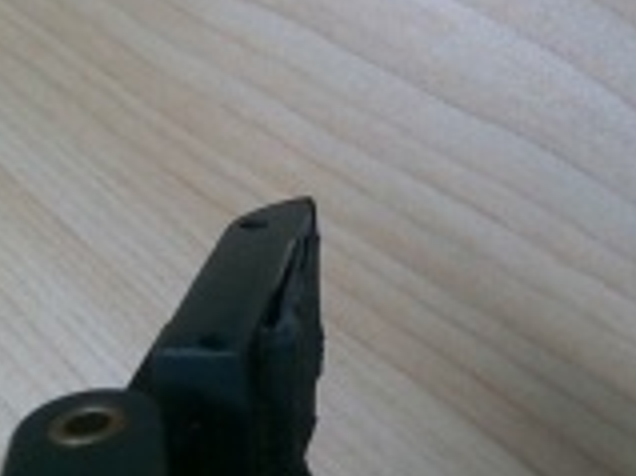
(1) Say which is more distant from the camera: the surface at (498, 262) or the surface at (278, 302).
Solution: the surface at (498, 262)
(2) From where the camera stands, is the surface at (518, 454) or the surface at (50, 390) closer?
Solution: the surface at (518, 454)
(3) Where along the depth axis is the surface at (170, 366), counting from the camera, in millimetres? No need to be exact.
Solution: approximately 72 mm
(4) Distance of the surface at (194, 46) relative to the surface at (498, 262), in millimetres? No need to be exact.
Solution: approximately 73 mm
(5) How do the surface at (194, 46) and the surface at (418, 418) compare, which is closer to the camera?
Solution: the surface at (418, 418)
